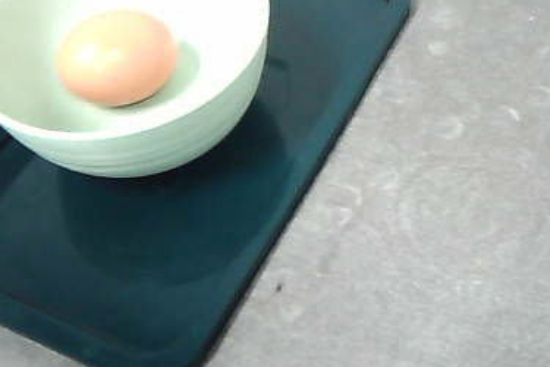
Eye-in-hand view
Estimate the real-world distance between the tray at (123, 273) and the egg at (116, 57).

10.1 centimeters.

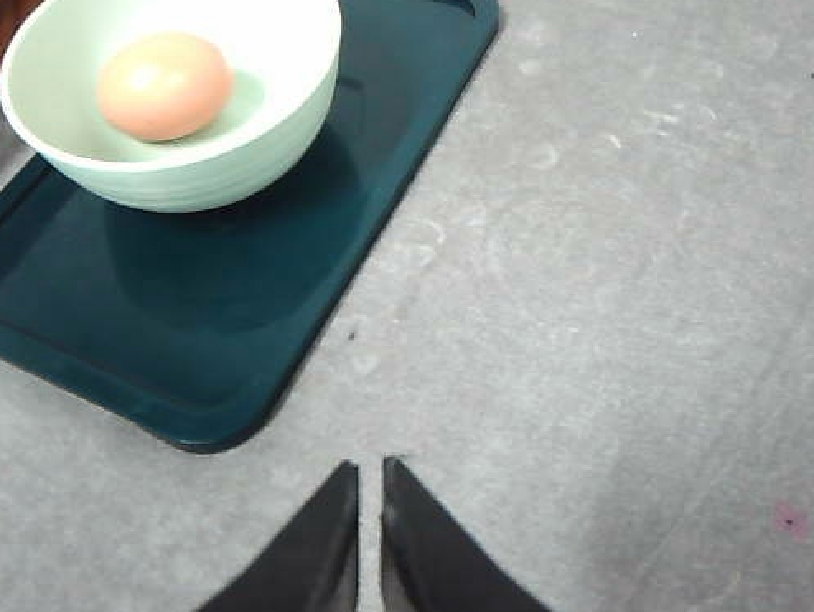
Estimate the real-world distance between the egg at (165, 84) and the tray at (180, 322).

10.0 centimeters.

